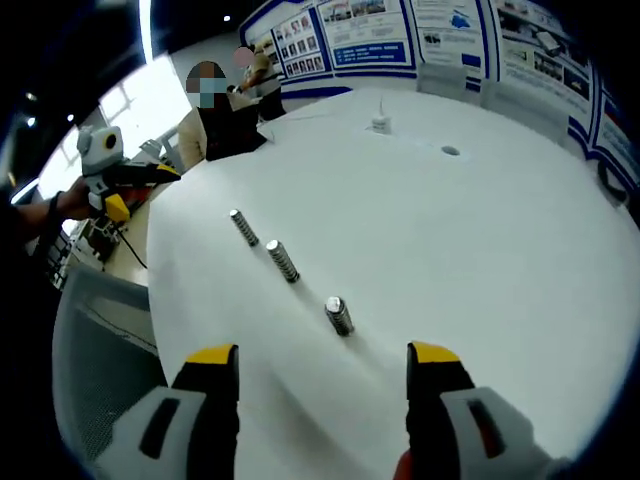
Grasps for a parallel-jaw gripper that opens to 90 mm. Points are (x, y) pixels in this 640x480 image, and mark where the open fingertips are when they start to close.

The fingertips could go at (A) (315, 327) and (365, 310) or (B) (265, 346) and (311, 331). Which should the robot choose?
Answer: A

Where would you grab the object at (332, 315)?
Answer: [[336, 289], [345, 352]]

